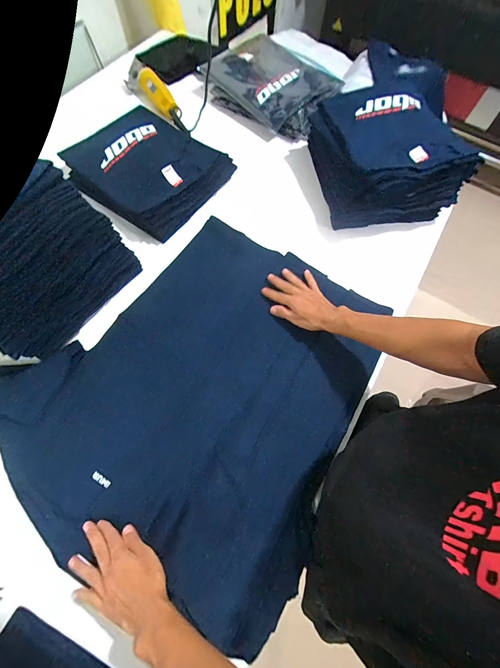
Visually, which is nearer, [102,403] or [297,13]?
[102,403]

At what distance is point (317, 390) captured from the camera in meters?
0.581

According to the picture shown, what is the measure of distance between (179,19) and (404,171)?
0.982 m

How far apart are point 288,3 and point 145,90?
1.739 meters

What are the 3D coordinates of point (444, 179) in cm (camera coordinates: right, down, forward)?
(47.7, -37.9, 68.6)

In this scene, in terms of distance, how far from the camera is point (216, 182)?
760 millimetres

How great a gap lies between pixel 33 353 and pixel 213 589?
53.0 cm

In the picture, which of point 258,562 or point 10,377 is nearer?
point 258,562

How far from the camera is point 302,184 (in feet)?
2.673

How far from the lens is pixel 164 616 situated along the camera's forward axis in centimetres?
35.7

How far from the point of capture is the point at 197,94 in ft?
2.856

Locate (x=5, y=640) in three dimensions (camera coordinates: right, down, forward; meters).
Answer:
(-0.369, 0.462, 0.423)

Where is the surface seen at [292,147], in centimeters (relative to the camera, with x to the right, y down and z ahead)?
(13.1, -57.2, 86.2)

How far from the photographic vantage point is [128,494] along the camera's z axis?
0.503 meters

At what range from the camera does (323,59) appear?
45.51 inches

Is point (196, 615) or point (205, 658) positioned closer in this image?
point (205, 658)

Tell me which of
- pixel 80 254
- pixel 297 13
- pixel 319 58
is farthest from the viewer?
pixel 297 13

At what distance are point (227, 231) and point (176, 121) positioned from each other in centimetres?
41.3

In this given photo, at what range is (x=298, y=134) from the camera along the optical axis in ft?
2.727

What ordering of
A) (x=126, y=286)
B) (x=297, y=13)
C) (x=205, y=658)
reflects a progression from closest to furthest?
(x=205, y=658) < (x=126, y=286) < (x=297, y=13)

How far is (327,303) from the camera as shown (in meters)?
0.592

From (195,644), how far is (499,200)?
8.071 feet

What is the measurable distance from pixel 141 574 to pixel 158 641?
8.5 centimetres
